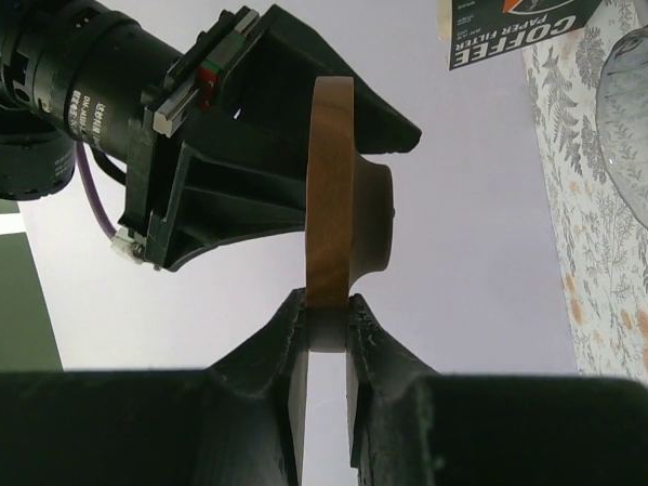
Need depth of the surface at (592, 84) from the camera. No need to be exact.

The surface at (592, 84) sits about 40 cm away.

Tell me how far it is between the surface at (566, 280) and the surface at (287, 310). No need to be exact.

About 61 cm apart.

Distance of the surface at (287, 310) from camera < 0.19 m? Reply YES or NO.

YES.

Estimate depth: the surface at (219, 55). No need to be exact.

16 cm.

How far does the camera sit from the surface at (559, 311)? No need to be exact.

Roughly 63 cm from the viewpoint.

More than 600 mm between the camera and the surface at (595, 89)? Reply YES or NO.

NO.

